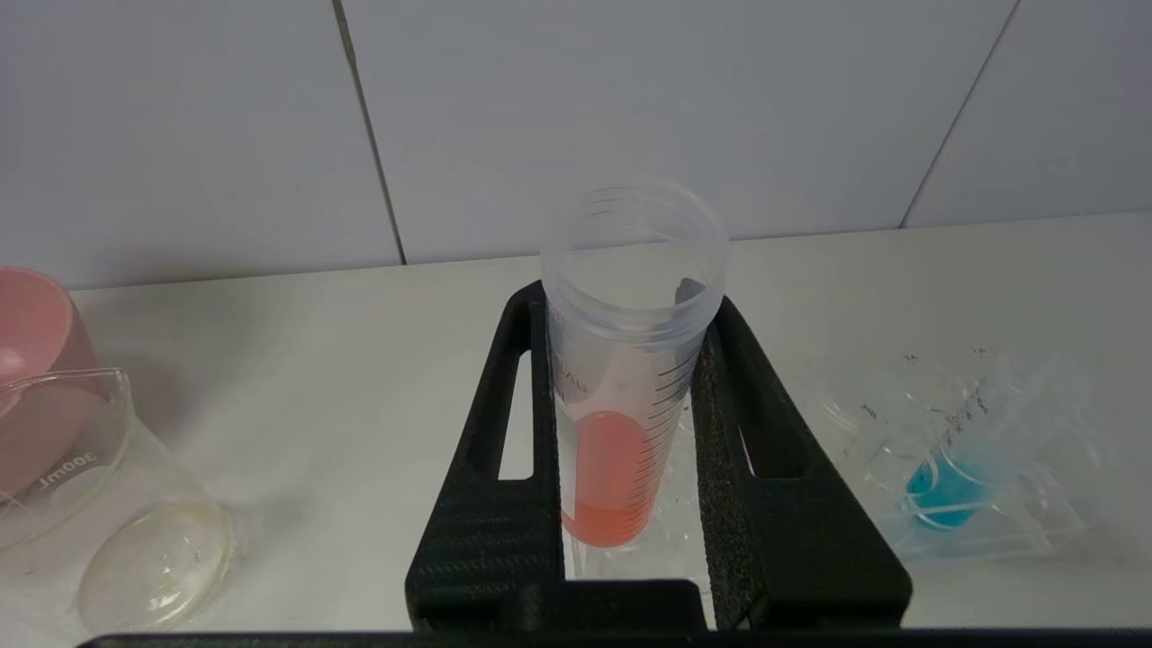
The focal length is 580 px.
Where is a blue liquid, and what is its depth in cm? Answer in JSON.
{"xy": [958, 491], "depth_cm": 25.7}
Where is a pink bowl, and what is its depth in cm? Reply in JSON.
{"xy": [30, 295], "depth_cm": 32.9}
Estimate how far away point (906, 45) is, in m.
0.362
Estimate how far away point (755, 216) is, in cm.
44.8
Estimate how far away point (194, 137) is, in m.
0.352
